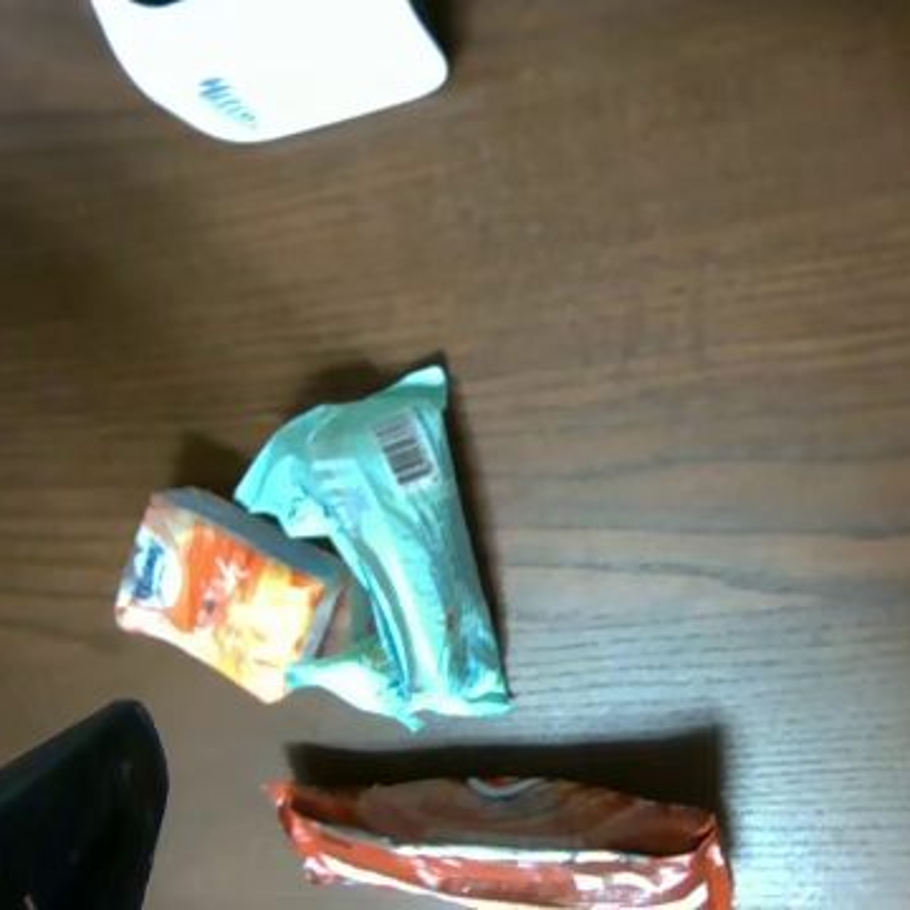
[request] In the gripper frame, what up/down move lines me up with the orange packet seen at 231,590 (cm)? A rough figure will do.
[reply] down by 9
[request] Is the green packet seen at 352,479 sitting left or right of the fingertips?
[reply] left
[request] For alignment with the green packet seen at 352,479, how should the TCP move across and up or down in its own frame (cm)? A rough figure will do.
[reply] left by 6 and down by 4
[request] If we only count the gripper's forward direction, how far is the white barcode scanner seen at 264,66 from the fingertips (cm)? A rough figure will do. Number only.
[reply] 20
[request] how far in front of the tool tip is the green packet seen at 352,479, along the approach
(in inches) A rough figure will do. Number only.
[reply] 6
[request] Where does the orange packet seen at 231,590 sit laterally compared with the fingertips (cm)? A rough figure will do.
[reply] left by 11
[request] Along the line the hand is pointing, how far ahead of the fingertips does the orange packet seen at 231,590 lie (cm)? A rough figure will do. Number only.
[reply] 17
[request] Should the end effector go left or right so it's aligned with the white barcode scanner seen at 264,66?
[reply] left
